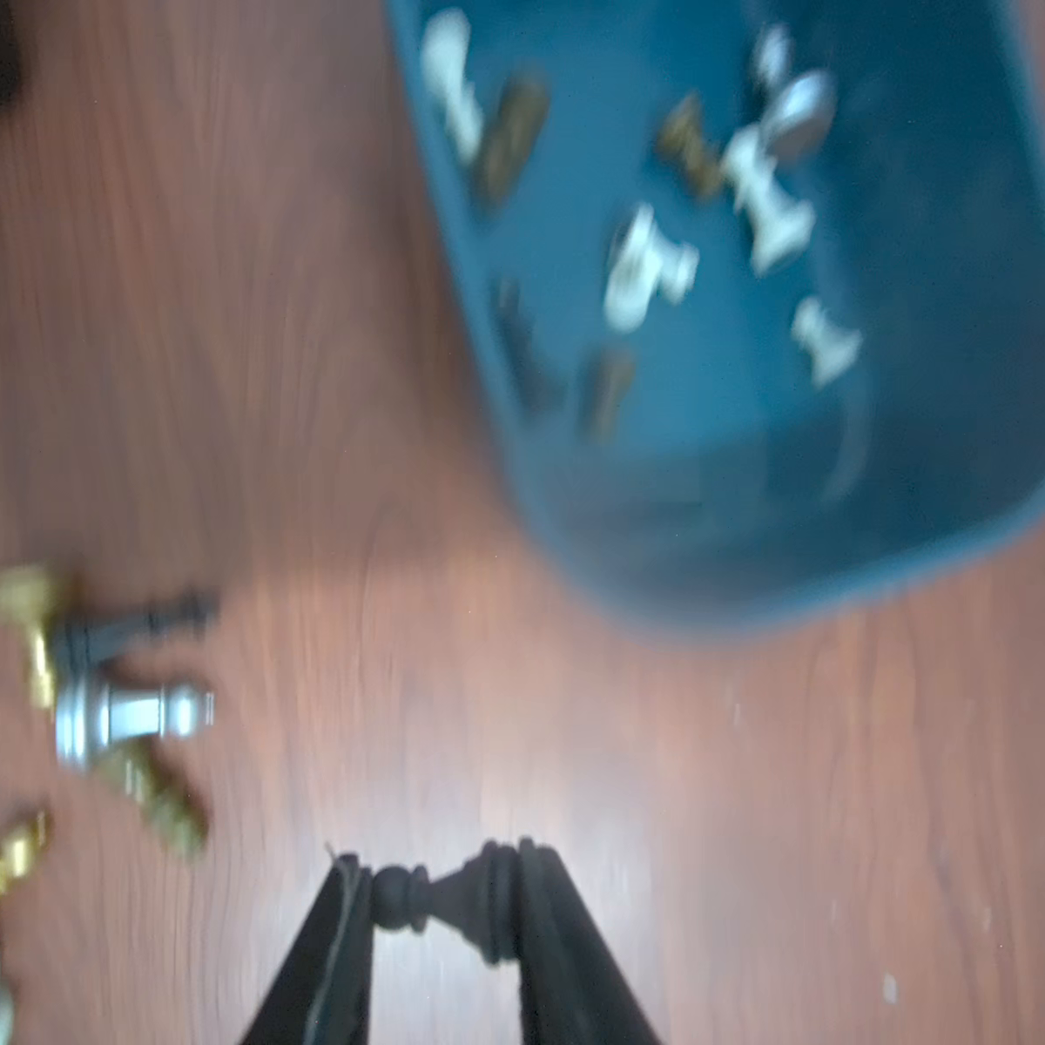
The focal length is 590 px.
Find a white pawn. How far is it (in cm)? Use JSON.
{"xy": [656, 263], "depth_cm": 21.1}
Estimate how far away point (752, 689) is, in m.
0.222
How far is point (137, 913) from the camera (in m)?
0.198
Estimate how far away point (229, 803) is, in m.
0.202
